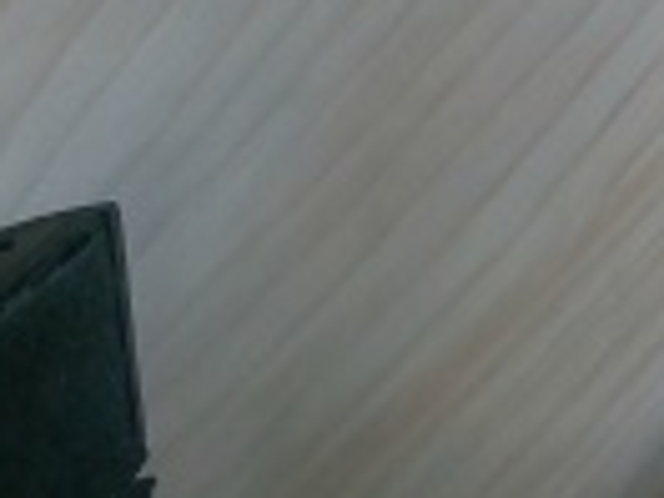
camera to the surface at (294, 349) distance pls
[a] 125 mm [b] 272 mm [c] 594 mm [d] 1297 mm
[a]
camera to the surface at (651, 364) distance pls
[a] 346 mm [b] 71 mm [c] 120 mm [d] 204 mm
[c]
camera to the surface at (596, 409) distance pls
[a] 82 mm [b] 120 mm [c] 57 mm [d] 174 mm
[b]
